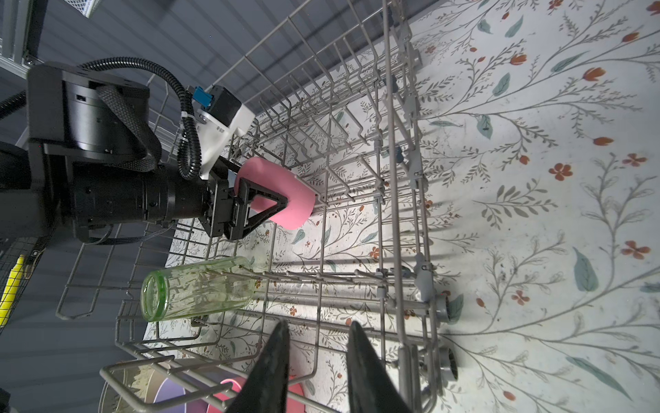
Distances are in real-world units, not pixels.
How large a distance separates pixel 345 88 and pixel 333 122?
0.226 ft

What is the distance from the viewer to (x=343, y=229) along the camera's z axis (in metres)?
0.36

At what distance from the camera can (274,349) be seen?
7.5 cm

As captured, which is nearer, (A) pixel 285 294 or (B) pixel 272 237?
(A) pixel 285 294

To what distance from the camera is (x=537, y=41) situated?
0.28 m

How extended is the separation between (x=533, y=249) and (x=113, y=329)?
95.7 cm

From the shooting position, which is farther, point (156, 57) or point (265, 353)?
point (156, 57)

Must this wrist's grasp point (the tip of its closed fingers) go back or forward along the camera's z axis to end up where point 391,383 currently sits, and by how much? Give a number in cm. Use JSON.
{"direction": "back", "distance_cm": 3.1}

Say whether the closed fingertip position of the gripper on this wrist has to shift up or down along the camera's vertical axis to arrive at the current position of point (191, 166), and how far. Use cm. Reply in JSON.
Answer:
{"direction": "up", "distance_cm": 8.2}

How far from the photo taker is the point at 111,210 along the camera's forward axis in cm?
20.6

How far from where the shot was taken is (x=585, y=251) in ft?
0.67

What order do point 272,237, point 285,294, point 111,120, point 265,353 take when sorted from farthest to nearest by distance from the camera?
point 272,237 > point 285,294 > point 111,120 > point 265,353

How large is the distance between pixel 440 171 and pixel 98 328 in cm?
91.3

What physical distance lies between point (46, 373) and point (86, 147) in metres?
0.74

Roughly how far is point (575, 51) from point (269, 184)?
378mm

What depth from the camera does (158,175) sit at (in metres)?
0.23

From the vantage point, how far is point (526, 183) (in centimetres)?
24.4

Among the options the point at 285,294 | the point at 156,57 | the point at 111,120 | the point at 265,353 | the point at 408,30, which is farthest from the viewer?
the point at 156,57

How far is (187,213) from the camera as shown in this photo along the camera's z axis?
0.830ft

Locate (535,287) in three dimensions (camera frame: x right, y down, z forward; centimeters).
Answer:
(20.2, 7.5, 21.4)

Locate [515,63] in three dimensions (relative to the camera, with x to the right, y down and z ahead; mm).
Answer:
(248, -162, 290)

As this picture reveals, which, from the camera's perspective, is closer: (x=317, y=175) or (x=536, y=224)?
(x=536, y=224)

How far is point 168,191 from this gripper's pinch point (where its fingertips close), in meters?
0.21

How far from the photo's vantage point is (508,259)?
23.3 centimetres

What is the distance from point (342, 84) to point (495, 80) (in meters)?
0.27

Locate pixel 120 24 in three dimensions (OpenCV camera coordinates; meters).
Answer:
(-0.433, -0.364, 0.508)

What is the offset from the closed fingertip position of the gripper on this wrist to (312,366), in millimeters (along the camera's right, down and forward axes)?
(-5, 165, 227)
